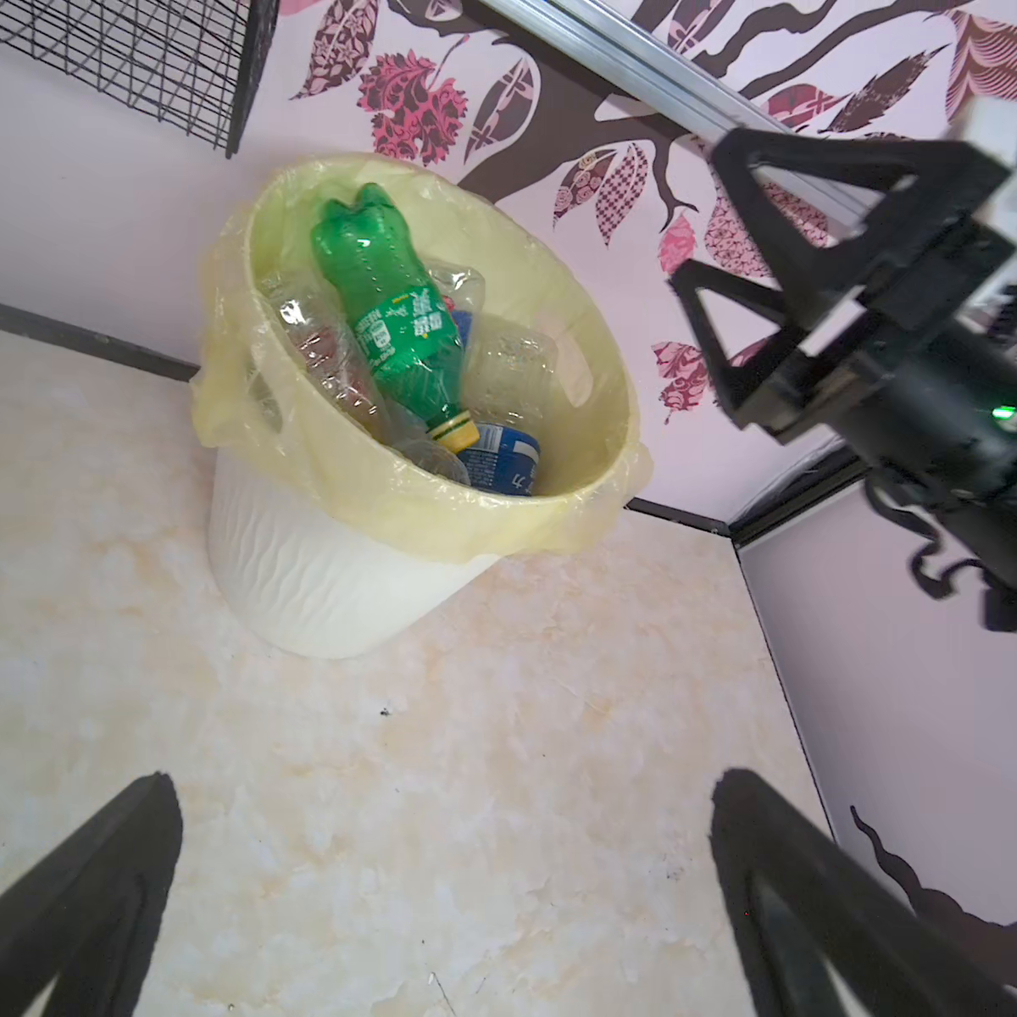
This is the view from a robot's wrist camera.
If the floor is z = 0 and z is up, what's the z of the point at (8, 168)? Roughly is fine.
about 128 millimeters
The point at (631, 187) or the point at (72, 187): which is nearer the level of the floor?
the point at (72, 187)
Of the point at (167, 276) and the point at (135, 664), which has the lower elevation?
the point at (135, 664)
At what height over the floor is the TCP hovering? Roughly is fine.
about 400 millimeters
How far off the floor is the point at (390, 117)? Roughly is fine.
about 289 millimeters
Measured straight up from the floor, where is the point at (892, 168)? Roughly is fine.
about 473 millimeters
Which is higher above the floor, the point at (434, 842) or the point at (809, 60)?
the point at (809, 60)
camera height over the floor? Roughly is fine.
about 496 millimeters
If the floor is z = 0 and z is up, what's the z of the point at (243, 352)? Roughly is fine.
about 287 millimeters
